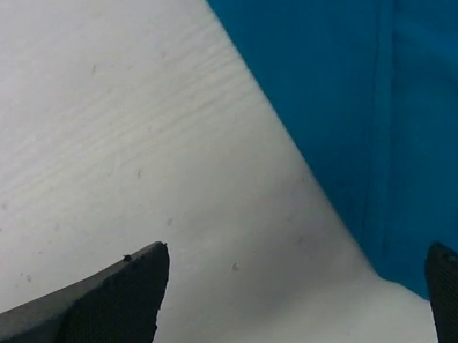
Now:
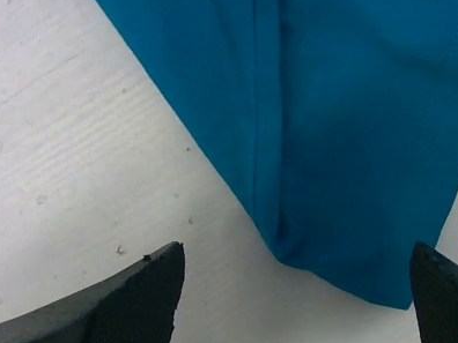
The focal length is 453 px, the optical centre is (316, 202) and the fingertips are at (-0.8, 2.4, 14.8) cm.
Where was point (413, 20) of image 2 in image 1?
out of view
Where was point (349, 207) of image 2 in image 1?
[438, 231]
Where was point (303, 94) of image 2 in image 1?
[406, 137]
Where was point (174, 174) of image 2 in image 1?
[289, 203]
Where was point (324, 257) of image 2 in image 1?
[414, 272]
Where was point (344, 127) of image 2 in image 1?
[437, 165]
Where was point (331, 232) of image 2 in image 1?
[423, 252]
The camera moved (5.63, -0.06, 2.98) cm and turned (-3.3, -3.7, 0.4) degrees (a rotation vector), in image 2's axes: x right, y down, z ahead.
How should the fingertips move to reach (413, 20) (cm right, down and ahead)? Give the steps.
Match in image 1: out of view, so can't triangulate
Depth by eye ≈ 15.5 cm
Right of the camera = (x - centre x) · depth / focal length = (413 - 316) · 15.5 / 453 = 3.3 cm
Down from the camera = (y - centre y) · depth / focal length = (20 - 202) · 15.5 / 453 = -6.2 cm
From the fingertips = (right, down, depth) - fingertips = (3.3, -6.2, 15.5) - (-0.8, 2.4, 14.8) = (4.1, -8.6, 0.7) cm
Between the fingers? no
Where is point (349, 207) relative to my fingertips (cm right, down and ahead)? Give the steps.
Match in image 1: (438, 231)
Lens distortion: small
Without the rotation = (438, 231) rotated by (3.3, 3.7, -0.4) degrees = (470, 204)
Shift in x = 470 - 349 = 121 px
Pixels from centre = 470 - 316 = 154 px
Depth = (focal length · move right - pixels from centre · move ahead) / shift = (453 · 5.63 - 154 · 2.98) / 121 = (2550.39 - 458.92) / 121 = 2091.47 / 121 = 17.3 cm
Right of the camera = (x - centre x) · depth / focal length = (349 - 316) · 17.3 / 453 = 1.3 cm
Down from the camera = (y - centre y) · depth / focal length = (207 - 202) · 17.3 / 453 = 0.2 cm
From the fingertips = (right, down, depth) - fingertips = (1.3, 0.2, 17.3) - (-0.8, 2.4, 14.8) = (2.1, -2.2, 2.5) cm
Between the fingers? no
